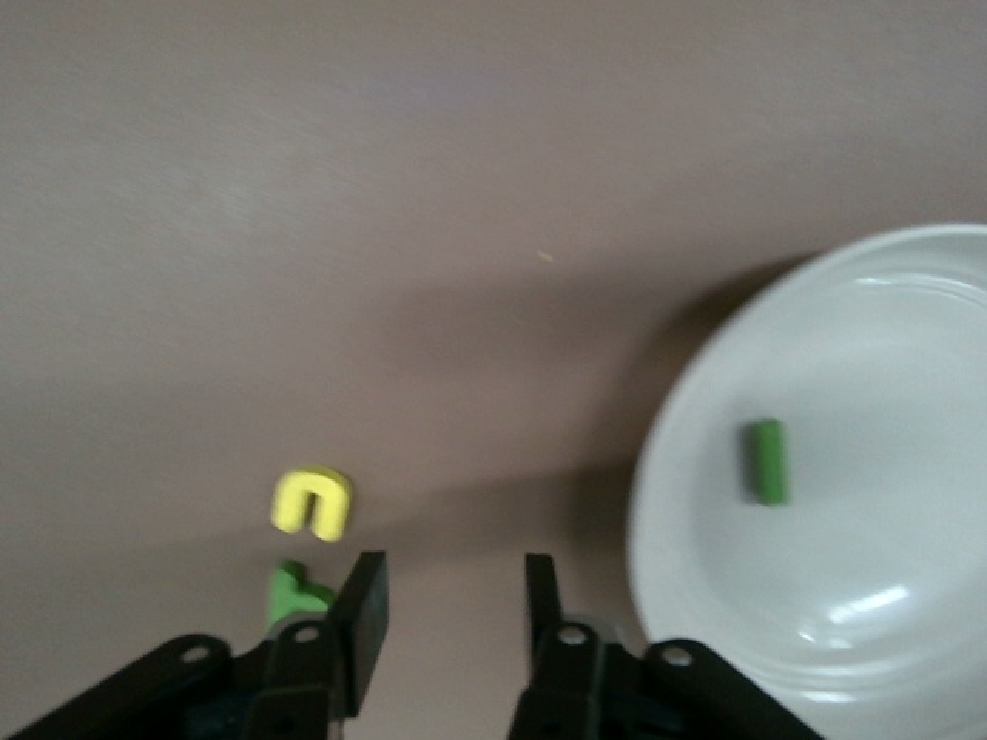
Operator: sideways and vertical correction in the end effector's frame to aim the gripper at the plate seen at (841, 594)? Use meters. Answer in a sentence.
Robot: Aligning the claw with the plate seen at (841, 594) in the gripper's frame takes 0.147 m right and 0.035 m down.
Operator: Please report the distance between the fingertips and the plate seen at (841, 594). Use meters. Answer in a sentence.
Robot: The distance separating the plate from the fingertips is 0.164 m.
